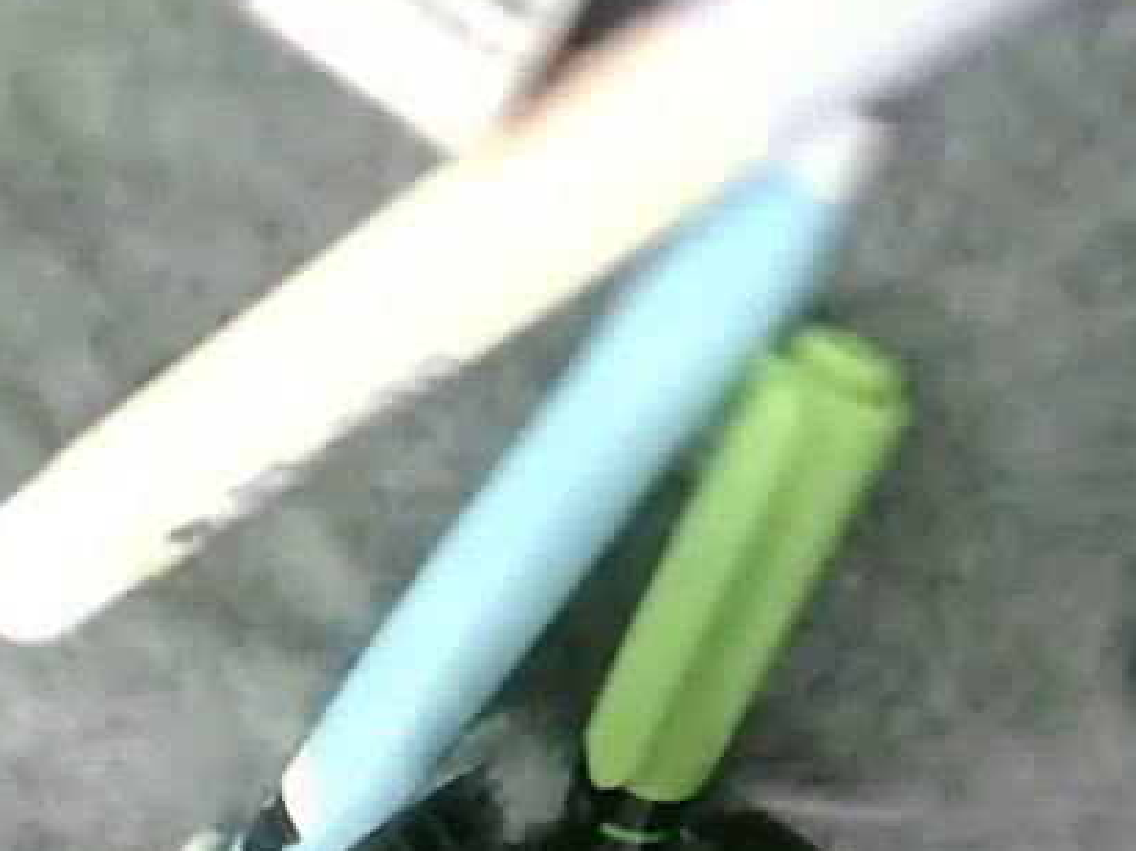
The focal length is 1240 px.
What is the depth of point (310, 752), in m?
0.117
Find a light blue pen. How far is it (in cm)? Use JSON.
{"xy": [742, 269], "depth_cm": 9.2}
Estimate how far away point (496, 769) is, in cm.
12.0
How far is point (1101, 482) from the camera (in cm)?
10.1
